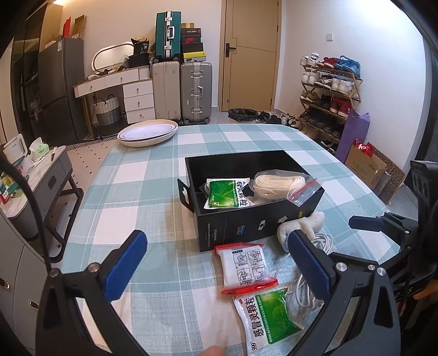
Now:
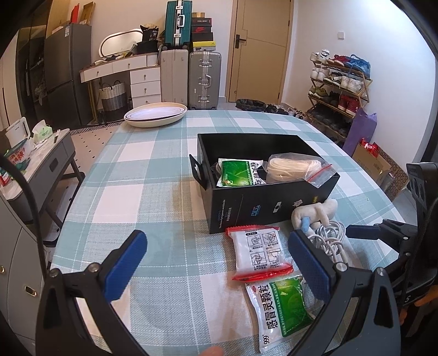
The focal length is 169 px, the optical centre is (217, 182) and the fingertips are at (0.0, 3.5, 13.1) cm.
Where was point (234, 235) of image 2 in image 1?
[221, 253]
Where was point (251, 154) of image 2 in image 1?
[239, 172]
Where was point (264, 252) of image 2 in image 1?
[249, 268]
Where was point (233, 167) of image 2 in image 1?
[219, 188]
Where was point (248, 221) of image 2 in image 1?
[235, 239]
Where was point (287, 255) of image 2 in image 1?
[273, 269]
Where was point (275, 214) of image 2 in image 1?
[261, 231]
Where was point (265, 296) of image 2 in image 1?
[250, 307]
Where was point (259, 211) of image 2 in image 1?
[243, 230]
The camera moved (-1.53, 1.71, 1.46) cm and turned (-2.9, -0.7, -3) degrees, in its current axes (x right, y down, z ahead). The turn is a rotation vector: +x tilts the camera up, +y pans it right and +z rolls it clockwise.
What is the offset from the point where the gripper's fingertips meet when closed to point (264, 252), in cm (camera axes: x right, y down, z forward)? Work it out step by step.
Same point in image 1: (249, 268)
Lens distortion: too large to triangulate
Depth by eye ~ 15.3 cm
Right of the camera ~ 4.7 cm
Down from the camera ~ 7.0 cm
From the fingertips = (right, down, depth) - fingertips = (4.7, 7.0, 15.3) - (0.0, 3.5, 13.1) = (4.7, 3.5, 2.2) cm
Between the fingers? no
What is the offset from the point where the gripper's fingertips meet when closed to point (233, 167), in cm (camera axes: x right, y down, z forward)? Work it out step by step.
Same point in image 1: (219, 188)
Lens distortion: small
With the camera's turn undone = (219, 188) rotated by (2.9, 0.7, 3) degrees = (221, 180)
Shift in y = 180 - 167 = 13 px
Pixels from centre = 180 - 182 = -2 px
Depth = (focal length * move down - pixels from centre * move ahead) / shift = (169 * 1.71 - (-2) * 1.46) / 13 = (288.99 - (-2.92)) / 13 = 291.91 / 13 = 22.5 cm
Right of the camera ~ 2.0 cm
Down from the camera ~ -1.9 cm
From the fingertips = (right, down, depth) - fingertips = (2.0, -1.9, 22.5) - (0.0, 3.5, 13.1) = (2.0, -5.4, 9.4) cm
Between the fingers? no
